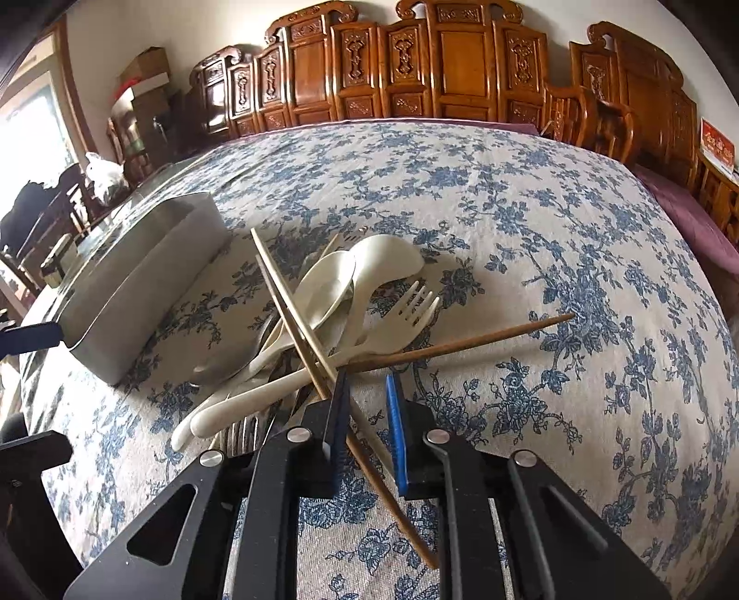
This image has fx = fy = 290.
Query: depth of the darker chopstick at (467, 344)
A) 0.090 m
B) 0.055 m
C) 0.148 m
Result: C
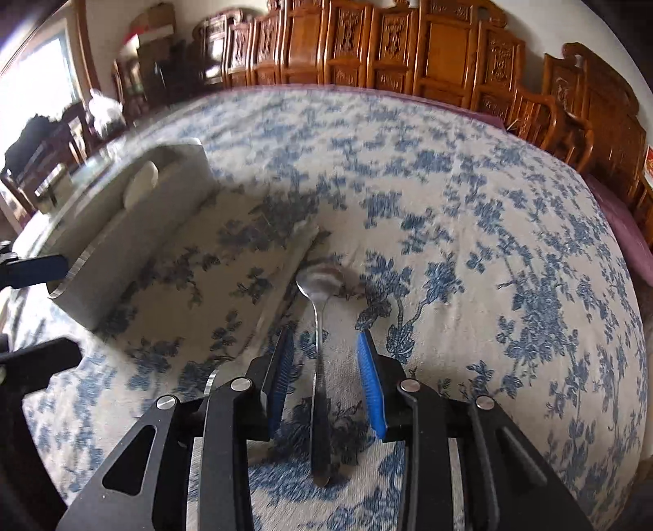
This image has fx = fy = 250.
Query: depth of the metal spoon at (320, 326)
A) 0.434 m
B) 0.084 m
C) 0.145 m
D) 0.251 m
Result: C
